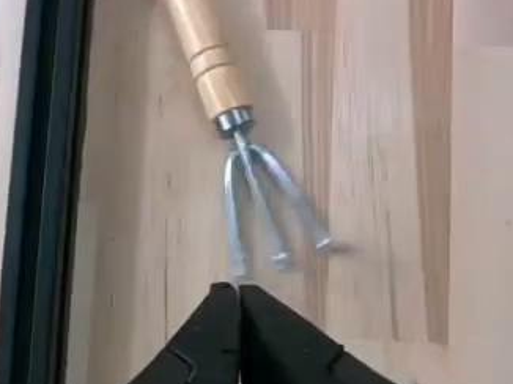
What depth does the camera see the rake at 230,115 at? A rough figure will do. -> 8 inches.
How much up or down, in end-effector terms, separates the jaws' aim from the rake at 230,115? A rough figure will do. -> Up 1 inch.
